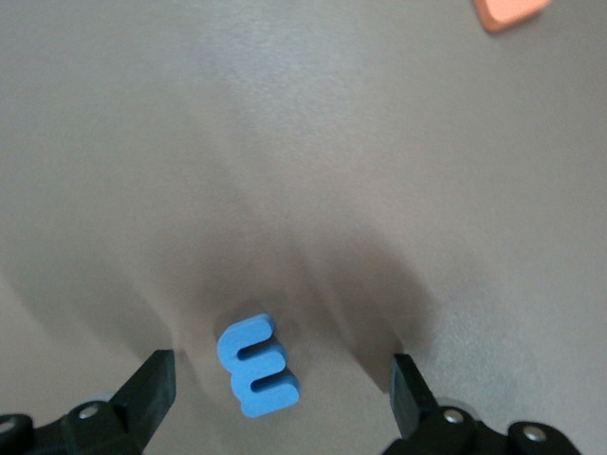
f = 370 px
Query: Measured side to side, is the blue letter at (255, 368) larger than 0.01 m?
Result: Yes
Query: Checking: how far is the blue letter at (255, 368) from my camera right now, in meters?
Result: 0.143 m
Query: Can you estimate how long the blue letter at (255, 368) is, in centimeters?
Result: 3.8 cm
